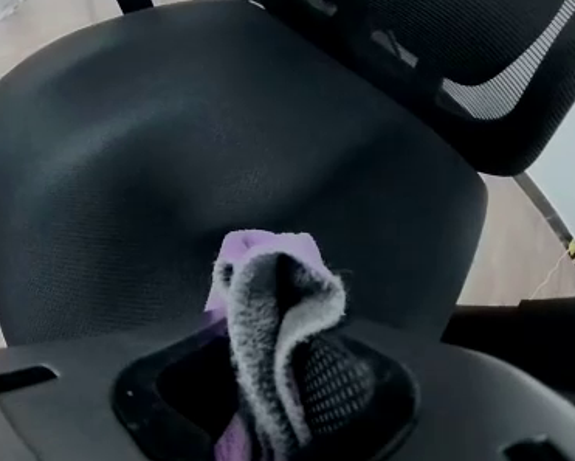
The nearer to the camera, of the cloth at x=267, y=297 and the seat at x=185, y=157, is the cloth.
Of pixel x=282, y=152 and pixel x=316, y=322, the camera is closer to pixel x=316, y=322.
The depth at pixel x=117, y=47 is 17.2 centimetres.
Looking at pixel x=344, y=362 and pixel x=408, y=176, what sits nearer the lens is pixel x=344, y=362.
Depth-wise, of pixel x=267, y=131 and pixel x=236, y=370, the nearer is pixel x=236, y=370.
